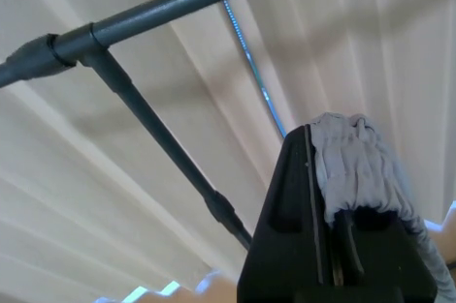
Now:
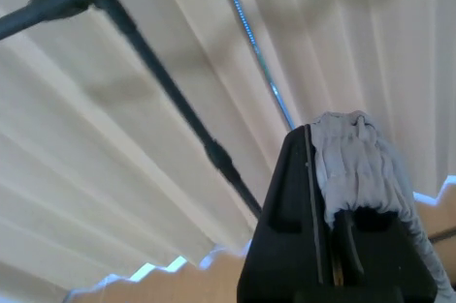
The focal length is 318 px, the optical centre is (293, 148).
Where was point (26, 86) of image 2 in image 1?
[10, 117]
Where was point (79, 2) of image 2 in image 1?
[64, 59]
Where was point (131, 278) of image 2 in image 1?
[123, 301]
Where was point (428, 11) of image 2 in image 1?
[442, 43]
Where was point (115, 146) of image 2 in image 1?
[107, 175]
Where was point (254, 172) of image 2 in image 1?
[254, 200]
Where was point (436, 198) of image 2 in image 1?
[441, 225]
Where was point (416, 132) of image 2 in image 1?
[424, 160]
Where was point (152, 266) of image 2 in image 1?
[145, 290]
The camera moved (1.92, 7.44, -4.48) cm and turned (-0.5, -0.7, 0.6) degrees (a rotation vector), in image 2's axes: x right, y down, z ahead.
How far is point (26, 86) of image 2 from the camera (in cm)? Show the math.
In image 1: (10, 117)
Lens distortion: small
Without the rotation = (10, 117) rotated by (0.5, 0.7, -0.6) degrees = (16, 117)
Parallax in y = 117 - 86 = 31 px
Pixels from centre = 117 - 148 = -31 px
Depth = (focal length · move down - pixels from centre · move ahead) / parallax = (318 · 7.44 - (-31) · (-4.48)) / 31 = (2365.92 - 138.88) / 31 = 2227.04 / 31 = 71.8 cm
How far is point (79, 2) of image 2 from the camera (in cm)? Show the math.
In image 1: (64, 59)
Lens distortion: small
Without the rotation = (64, 59) rotated by (0.5, 0.7, -0.6) degrees = (68, 59)
Parallax in y = 59 - 2 = 57 px
Pixels from centre = 59 - 148 = -89 px
Depth = (focal length · move down - pixels from centre · move ahead) / parallax = (318 · 7.44 - (-89) · (-4.48)) / 57 = (2365.92 - 398.72) / 57 = 1967.2 / 57 = 34.5 cm
